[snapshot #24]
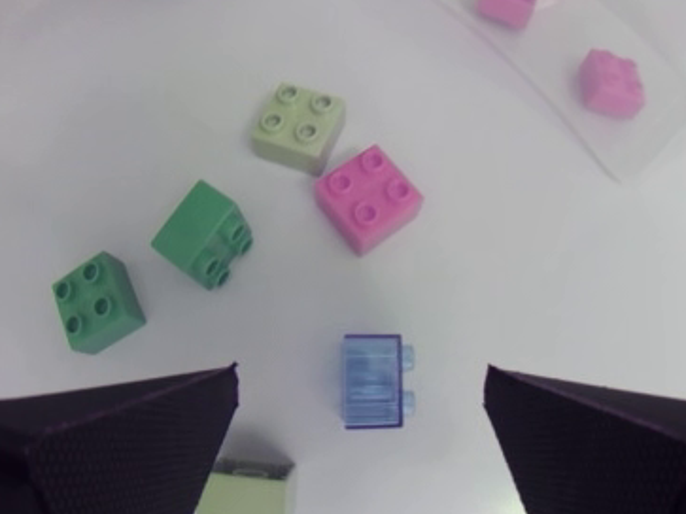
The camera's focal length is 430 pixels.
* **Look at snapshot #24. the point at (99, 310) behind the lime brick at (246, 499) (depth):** 3.0 cm
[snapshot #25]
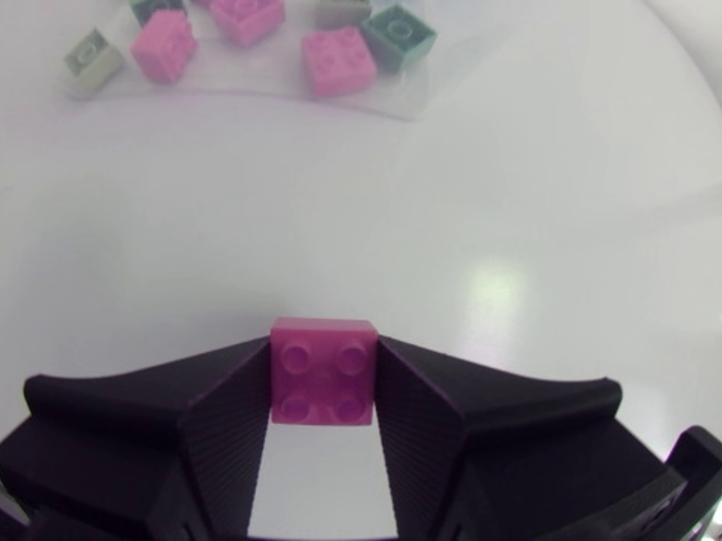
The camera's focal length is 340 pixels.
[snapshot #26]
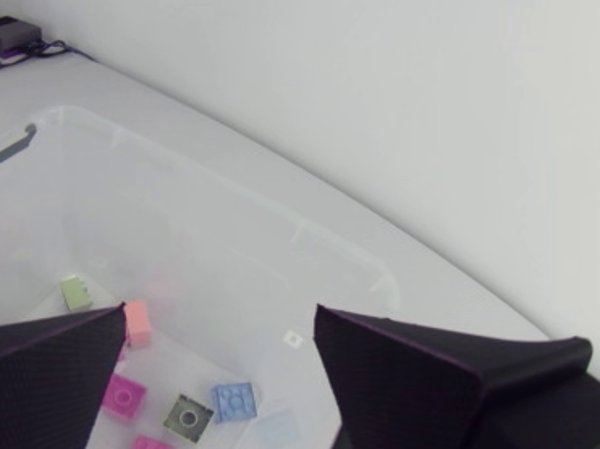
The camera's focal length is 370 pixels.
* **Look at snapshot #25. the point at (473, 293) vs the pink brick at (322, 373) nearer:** the pink brick at (322, 373)
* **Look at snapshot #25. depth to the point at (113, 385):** 4.4 cm
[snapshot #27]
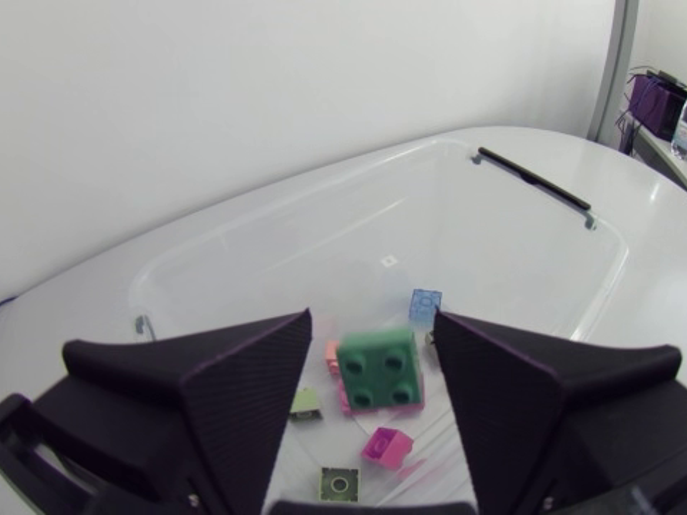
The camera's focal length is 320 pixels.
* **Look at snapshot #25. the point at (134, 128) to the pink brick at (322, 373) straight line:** 16.6 cm
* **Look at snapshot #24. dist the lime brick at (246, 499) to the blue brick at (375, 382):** 5.9 cm
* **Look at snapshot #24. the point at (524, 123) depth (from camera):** 20.1 cm
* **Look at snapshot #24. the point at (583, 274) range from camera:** 17.8 cm
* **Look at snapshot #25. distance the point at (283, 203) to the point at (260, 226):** 1.5 cm
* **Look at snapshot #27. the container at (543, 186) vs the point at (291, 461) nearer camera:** the container at (543, 186)
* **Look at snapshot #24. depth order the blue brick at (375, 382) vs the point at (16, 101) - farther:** the point at (16, 101)
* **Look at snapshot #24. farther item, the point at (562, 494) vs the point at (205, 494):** the point at (205, 494)
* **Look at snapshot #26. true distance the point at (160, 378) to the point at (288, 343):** 12.4 cm
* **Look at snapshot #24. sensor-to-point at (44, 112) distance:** 20.6 cm
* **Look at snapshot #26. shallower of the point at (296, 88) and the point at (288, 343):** the point at (288, 343)
